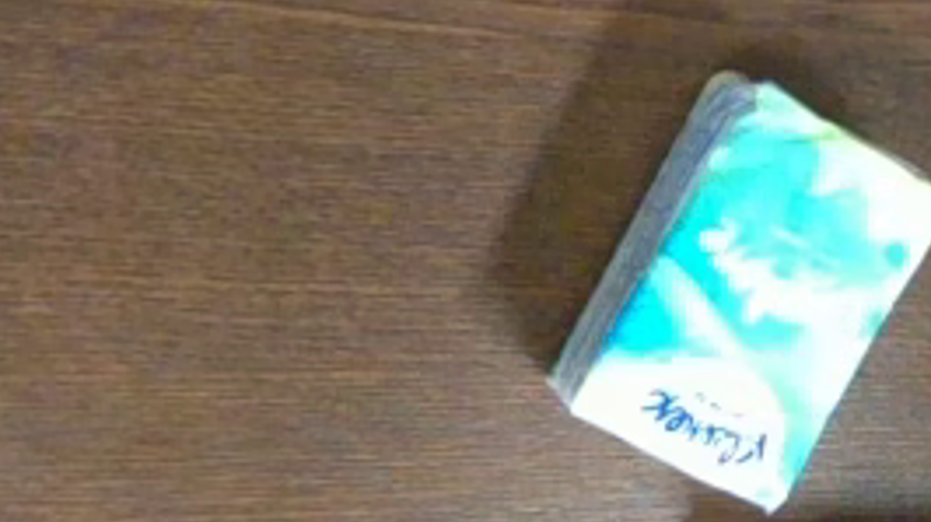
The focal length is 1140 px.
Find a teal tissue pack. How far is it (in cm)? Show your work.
Position in the image: (789, 225)
Edges: (655, 452), (839, 130)
Size in pixels = sqrt((839 - 655)^2 + (452 - 130)^2) = 371 px
True size ≈ 7.2 cm
Distance = focal length * true size / size in pixels = 1140 * 7.2 / 371 = 22.1 cm
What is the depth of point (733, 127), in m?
0.22
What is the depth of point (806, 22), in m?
0.24
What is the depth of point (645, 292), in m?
0.22
